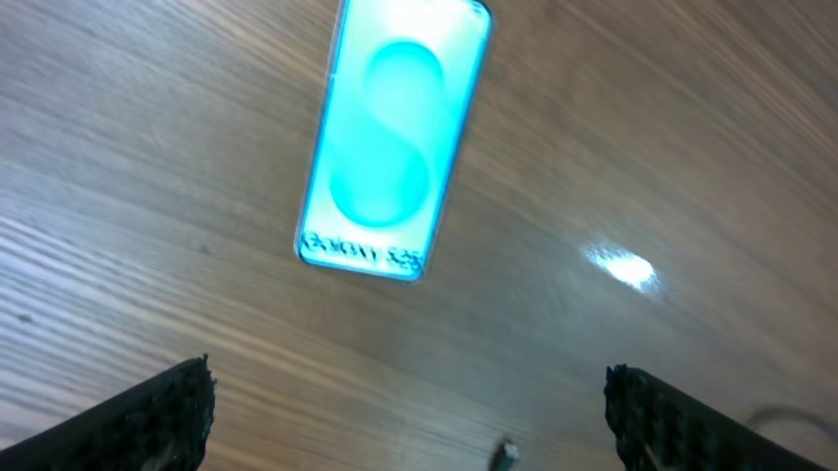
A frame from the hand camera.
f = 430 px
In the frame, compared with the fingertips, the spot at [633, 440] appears lower.
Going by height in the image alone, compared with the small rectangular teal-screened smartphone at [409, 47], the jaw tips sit lower.
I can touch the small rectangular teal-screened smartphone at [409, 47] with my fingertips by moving 0.5 cm to the left, 6.4 cm up and 14.8 cm forward.
